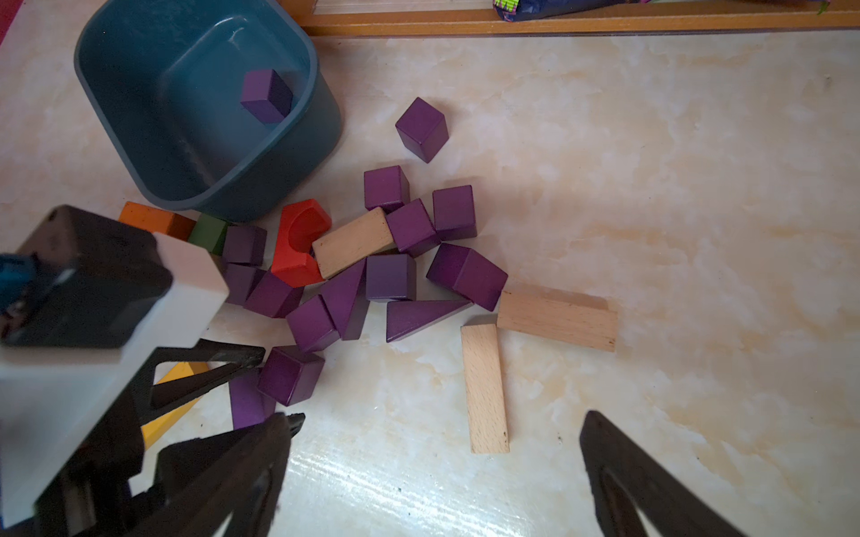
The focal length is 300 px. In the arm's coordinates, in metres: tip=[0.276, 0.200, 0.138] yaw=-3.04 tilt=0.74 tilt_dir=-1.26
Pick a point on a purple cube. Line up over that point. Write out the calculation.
Purple cube: pixel (290, 374)
Spot straight below the gripper: (463, 386)
Offset right in the picture ≈ -0.120 m
Offset up in the picture ≈ 0.005 m
Picture right, in the arm's axes = (cos(yaw), sin(yaw)) = (cos(-3.04), sin(-3.04)) = (-0.995, -0.101)
Picture up, in the arm's axes = (-sin(yaw), cos(yaw)) = (0.101, -0.995)
Move = offset right × picture right + offset up × picture up = -0.120 × (-0.995, -0.101) + 0.005 × (0.101, -0.995) = (0.120, 0.007) m
Target = tip + move = (0.276, 0.200) + (0.120, 0.007) = (0.396, 0.207) m
Distance to move = √(0.120² + 0.007²) = 0.120 m
Lined up already (within 0.02 m)? 0.120 ≥ 0.02, so no
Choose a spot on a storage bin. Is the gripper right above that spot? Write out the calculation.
Storage bin: pixel (117, 117)
Spot straight below the gripper: (463, 386)
Offset right in the picture ≈ -0.287 m
Offset up in the picture ≈ 0.196 m
Picture right, in the arm's axes = (cos(yaw), sin(yaw)) = (cos(-3.04), sin(-3.04)) = (-0.995, -0.101)
Picture up, in the arm's axes = (-sin(yaw), cos(yaw)) = (0.101, -0.995)
Move = offset right × picture right + offset up × picture up = -0.287 × (-0.995, -0.101) + 0.196 × (0.101, -0.995) = (0.305, -0.166) m
Target = tip + move = (0.276, 0.200) + (0.305, -0.166) = (0.581, 0.034) m
Distance to move = √(0.305² + (-0.166)²) = 0.347 m
Lined up (within 0.02 m)? 0.347 ≥ 0.02, so no
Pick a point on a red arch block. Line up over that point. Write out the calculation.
Red arch block: pixel (300, 242)
Spot straight below the gripper: (463, 386)
Offset right in the picture ≈ -0.129 m
Offset up in the picture ≈ 0.099 m
Picture right, in the arm's axes = (cos(yaw), sin(yaw)) = (cos(-3.04), sin(-3.04)) = (-0.995, -0.101)
Picture up, in the arm's axes = (-sin(yaw), cos(yaw)) = (0.101, -0.995)
Move = offset right × picture right + offset up × picture up = -0.129 × (-0.995, -0.101) + 0.099 × (0.101, -0.995) = (0.138, -0.085) m
Target = tip + move = (0.276, 0.200) + (0.138, -0.085) = (0.414, 0.115) m
Distance to move = √(0.138² + (-0.085)²) = 0.162 m
Lined up already (within 0.02 m)? 0.162 ≥ 0.02, so no
